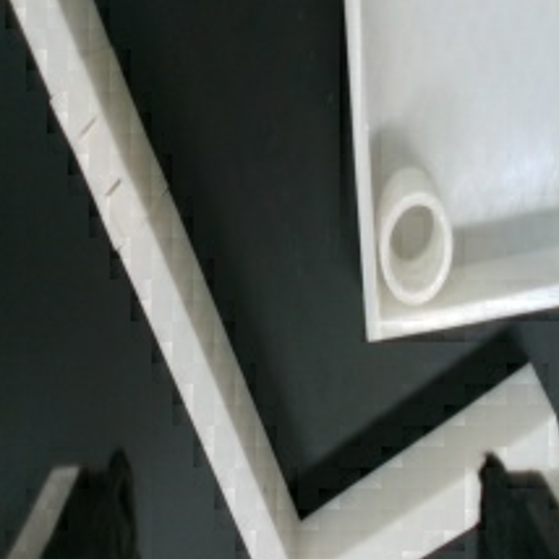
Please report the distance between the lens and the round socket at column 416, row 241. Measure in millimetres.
Somewhere near 219 mm.
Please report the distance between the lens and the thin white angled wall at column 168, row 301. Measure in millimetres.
Somewhere near 218 mm.
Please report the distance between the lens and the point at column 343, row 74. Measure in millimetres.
Somewhere near 209 mm.
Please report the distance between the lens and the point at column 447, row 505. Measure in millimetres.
Somewhere near 229 mm.
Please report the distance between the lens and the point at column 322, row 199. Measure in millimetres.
Somewhere near 225 mm.
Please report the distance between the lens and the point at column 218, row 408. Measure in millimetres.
Somewhere near 230 mm.
